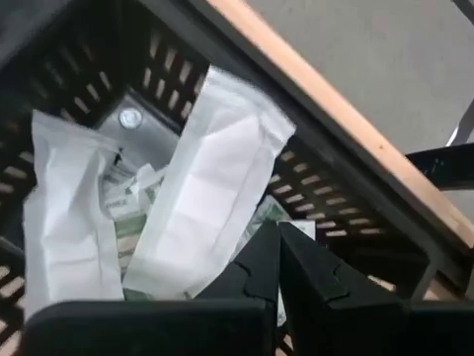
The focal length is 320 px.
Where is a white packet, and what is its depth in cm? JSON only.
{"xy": [239, 130], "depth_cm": 11.0}
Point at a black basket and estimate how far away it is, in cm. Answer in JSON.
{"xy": [107, 53], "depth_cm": 11.9}
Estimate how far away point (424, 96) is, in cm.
116.1
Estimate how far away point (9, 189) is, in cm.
12.1
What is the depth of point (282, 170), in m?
0.136
